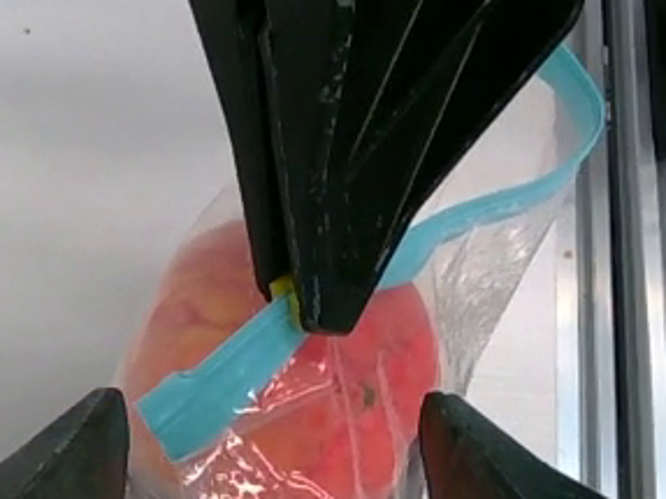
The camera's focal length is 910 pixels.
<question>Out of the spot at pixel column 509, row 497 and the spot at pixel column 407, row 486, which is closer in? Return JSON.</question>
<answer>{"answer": "spot at pixel column 509, row 497"}</answer>
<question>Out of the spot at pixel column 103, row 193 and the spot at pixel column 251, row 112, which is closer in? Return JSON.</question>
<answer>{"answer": "spot at pixel column 251, row 112"}</answer>
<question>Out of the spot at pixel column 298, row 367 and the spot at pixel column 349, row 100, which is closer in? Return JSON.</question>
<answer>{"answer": "spot at pixel column 349, row 100"}</answer>
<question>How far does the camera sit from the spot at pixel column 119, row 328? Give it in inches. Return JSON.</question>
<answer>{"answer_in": 15.8}</answer>
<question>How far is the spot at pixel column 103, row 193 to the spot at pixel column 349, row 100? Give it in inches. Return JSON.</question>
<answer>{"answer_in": 11.8}</answer>
